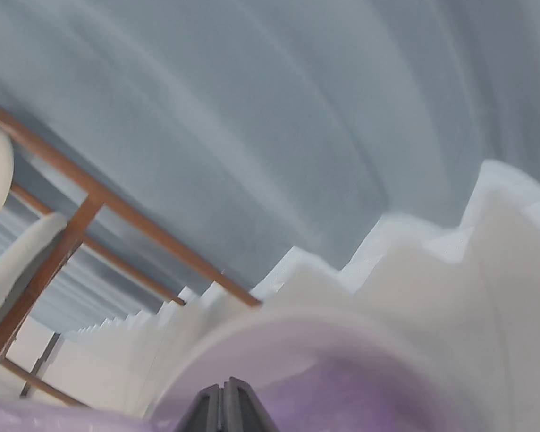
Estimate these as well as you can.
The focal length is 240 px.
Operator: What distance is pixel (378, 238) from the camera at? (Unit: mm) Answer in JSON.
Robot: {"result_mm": 407}
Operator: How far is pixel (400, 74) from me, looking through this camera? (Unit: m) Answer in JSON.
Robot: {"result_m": 0.221}
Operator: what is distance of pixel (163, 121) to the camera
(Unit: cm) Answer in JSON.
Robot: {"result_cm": 35.6}
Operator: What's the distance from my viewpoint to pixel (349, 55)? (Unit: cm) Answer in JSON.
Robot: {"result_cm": 23.8}
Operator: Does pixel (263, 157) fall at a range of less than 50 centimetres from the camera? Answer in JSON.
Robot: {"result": true}
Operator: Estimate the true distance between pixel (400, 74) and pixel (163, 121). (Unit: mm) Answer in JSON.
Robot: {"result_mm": 321}
